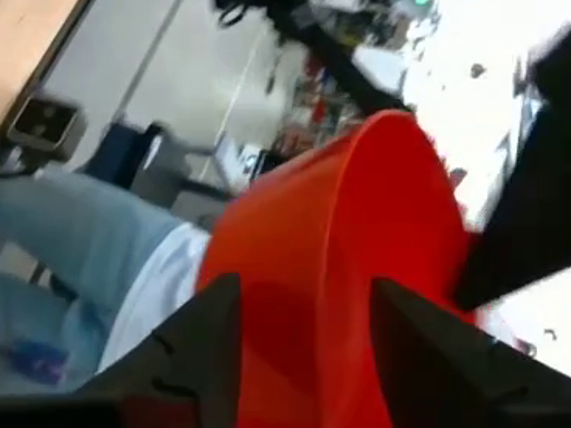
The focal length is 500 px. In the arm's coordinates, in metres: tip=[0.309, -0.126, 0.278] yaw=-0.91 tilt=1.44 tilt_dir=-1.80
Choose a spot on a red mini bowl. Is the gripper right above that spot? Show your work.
Red mini bowl: at (306, 248)
Going straight down, the gripper lands at: (283, 291)
Error right in the picture ≈ 0.008 m
Error up in the picture ≈ 0.007 m
Picture right, in the arm's axes = (cos(yaw), sin(yaw)) = (cos(-0.91), sin(-0.91)) = (0.614, -0.790)
Picture up, in the arm's axes = (-sin(yaw), cos(yaw)) = (0.790, 0.614)
Move = error right × picture right + error up × picture up = 0.008 × (0.614, -0.790) + 0.007 × (0.790, 0.614) = (0.010, -0.002) m
New position = tip + move = (0.309, -0.126) + (0.010, -0.002) = (0.319, -0.128) m
Distance to move = √(0.010² + (-0.002)²) = 0.010 m
Lined up (within 0.02 m)? 0.010 < 0.02, so yes
